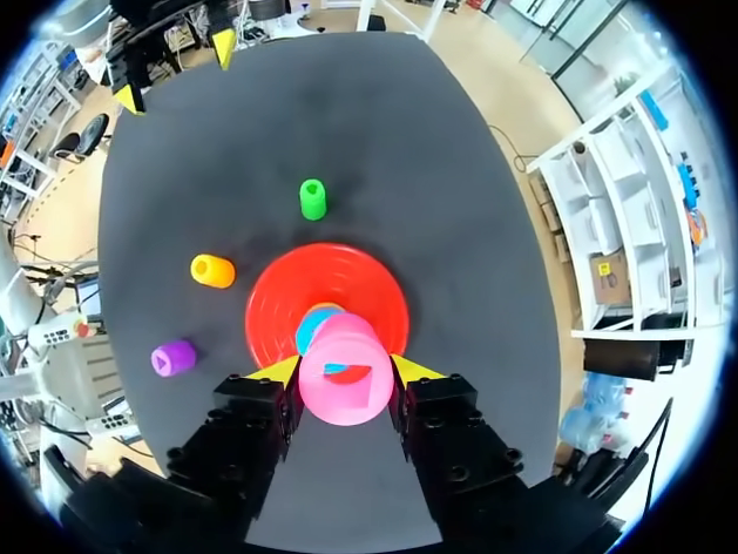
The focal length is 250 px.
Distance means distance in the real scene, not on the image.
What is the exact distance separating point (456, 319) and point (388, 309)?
9.5 centimetres

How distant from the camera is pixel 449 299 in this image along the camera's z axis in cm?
28.6

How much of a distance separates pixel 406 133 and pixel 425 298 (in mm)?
227

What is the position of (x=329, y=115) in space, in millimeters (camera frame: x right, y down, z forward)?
(-52, -224, 289)

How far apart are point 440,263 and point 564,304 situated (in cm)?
149.2

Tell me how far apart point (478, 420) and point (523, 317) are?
11.83 inches

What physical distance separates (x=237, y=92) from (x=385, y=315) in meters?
0.402

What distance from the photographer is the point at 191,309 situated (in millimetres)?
236

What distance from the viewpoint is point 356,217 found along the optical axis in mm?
278

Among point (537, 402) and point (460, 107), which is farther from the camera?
point (460, 107)

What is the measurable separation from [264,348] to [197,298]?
10.6 centimetres

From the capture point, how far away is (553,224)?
3.926ft

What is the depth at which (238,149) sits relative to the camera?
10.40 inches

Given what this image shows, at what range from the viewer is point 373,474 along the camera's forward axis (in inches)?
9.72

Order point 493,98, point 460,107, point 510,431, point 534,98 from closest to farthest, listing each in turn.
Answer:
point 510,431 < point 460,107 < point 493,98 < point 534,98

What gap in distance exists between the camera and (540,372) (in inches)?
11.78

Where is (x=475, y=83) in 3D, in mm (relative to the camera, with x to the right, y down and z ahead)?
(826, -1418, 1299)

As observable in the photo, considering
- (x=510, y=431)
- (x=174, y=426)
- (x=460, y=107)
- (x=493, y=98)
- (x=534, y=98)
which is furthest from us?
(x=534, y=98)

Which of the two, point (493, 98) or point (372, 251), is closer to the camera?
point (372, 251)

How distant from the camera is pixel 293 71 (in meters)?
0.290

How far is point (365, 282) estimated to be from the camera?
0.818 ft

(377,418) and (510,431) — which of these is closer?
(377,418)

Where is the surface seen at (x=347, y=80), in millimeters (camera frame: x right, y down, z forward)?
(-28, -311, 301)
